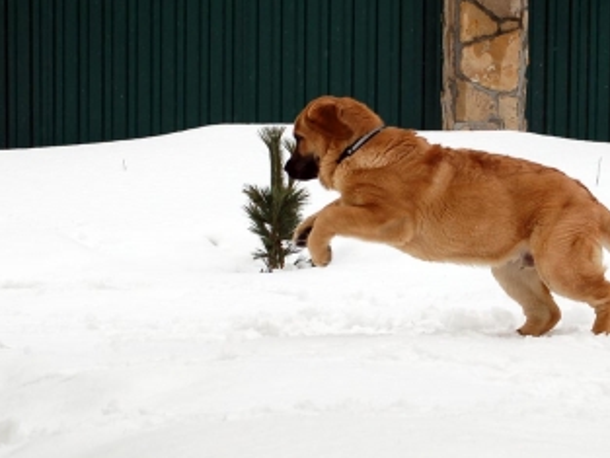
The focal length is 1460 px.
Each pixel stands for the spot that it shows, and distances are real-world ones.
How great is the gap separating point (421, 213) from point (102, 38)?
23.0ft

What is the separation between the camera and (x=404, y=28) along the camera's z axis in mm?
12462

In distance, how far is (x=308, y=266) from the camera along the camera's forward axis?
883 centimetres

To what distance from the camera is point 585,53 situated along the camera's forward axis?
1260 cm

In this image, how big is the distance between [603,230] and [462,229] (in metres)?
0.57

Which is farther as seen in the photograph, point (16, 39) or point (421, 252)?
point (16, 39)

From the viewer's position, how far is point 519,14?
1206 centimetres

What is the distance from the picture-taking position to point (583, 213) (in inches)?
229

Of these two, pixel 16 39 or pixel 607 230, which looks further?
pixel 16 39

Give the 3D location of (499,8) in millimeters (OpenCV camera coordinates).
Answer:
(1608, -1817, 12015)

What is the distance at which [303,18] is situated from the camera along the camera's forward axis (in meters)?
12.4

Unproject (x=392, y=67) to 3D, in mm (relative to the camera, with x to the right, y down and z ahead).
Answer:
(751, -1386, 12500)

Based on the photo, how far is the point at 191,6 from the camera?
12.4 m

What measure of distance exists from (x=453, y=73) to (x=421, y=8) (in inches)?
26.5

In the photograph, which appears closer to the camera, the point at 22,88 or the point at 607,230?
the point at 607,230

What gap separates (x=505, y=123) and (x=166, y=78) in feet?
9.51

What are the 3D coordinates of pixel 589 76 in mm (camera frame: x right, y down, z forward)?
(2473, -1321, 12645)

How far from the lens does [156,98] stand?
41.1 ft

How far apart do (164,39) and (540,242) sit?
23.4 ft

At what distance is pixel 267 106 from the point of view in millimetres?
12527

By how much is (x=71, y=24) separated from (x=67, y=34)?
89 millimetres
